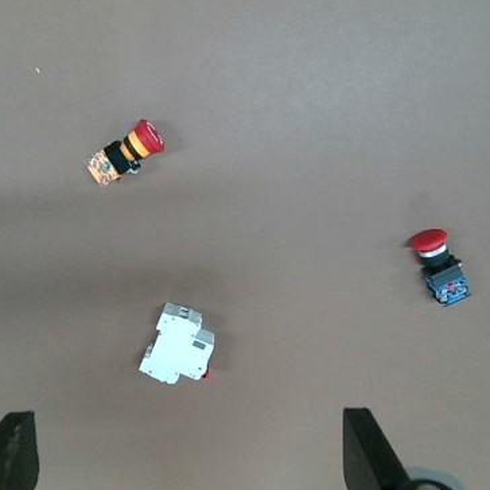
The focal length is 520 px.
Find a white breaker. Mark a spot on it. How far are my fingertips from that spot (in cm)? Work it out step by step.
Where the fingertips would meet: at (189, 419), depth ≈ 16.4 cm
White breaker: at (183, 347), depth ≈ 56.5 cm
Ahead = object depth - fingertip depth = 56.5 - 16.4 = 40.1 cm
Right of the fingertips ≈ -3.3 cm
Down from the fingertips ≈ 6.8 cm
Straight-line distance = √(ahead² + right² + down²) = √(40.1² + (-3.3)² + 6.8²) = 40.8 cm
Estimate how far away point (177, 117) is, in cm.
55.2
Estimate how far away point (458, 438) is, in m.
0.615
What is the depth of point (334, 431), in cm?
61.7
